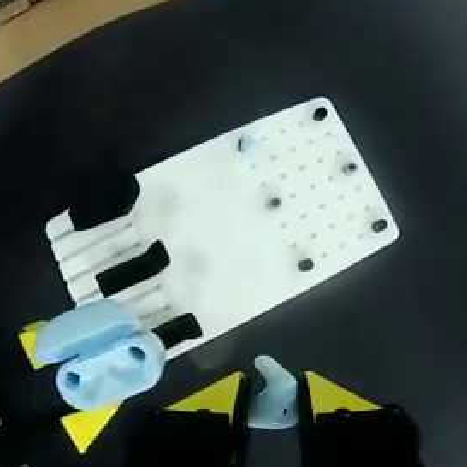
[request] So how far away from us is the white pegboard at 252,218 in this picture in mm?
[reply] About 312 millimetres.
